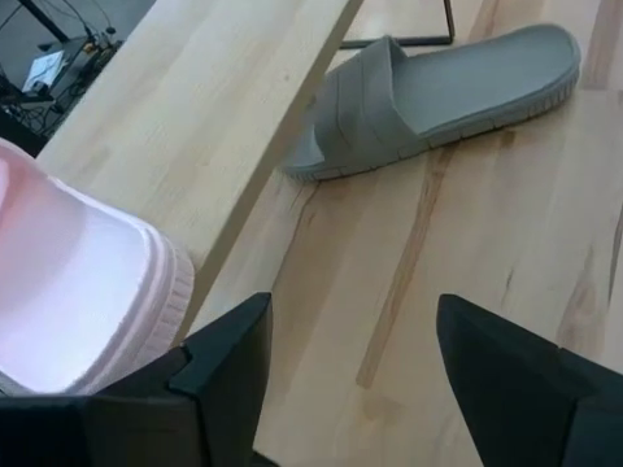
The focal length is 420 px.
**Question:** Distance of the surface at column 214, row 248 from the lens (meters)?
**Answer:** 0.191

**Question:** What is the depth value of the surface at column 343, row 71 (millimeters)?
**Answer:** 352

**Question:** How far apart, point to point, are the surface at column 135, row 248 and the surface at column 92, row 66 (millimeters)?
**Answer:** 2975

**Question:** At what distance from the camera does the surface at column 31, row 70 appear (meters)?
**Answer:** 2.686

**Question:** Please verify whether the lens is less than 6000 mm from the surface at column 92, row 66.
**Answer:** Yep

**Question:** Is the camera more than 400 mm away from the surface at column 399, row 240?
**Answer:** Nope

